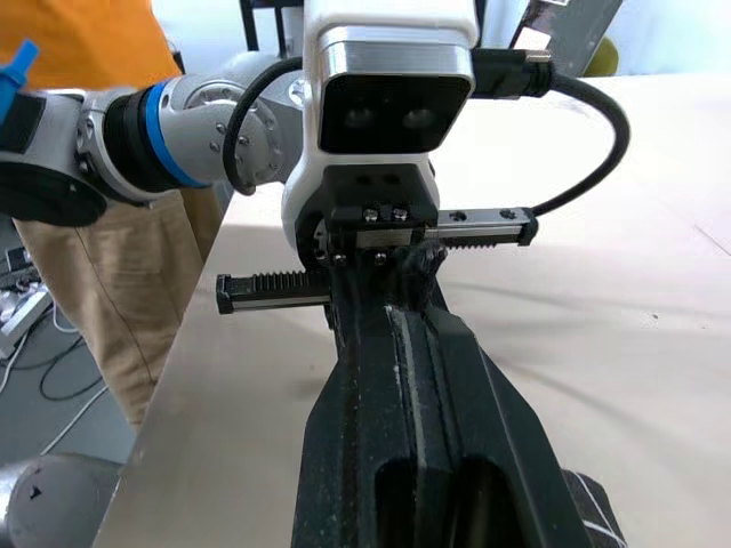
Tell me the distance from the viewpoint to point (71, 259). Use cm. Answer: About 67.9 centimetres from the camera.
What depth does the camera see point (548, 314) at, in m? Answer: Somewhere near 0.273 metres.
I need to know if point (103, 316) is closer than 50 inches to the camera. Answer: yep
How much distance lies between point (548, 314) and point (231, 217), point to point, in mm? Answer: They're about 260 millimetres apart.
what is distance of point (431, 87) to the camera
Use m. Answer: About 0.115 metres.
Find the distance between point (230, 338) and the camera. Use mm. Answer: I'd estimate 270 millimetres.
